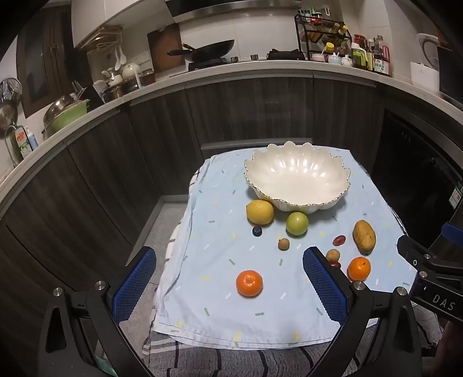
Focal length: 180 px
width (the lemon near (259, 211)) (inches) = 2
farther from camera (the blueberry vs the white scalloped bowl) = white scalloped bowl
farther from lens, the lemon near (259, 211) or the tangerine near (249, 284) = lemon
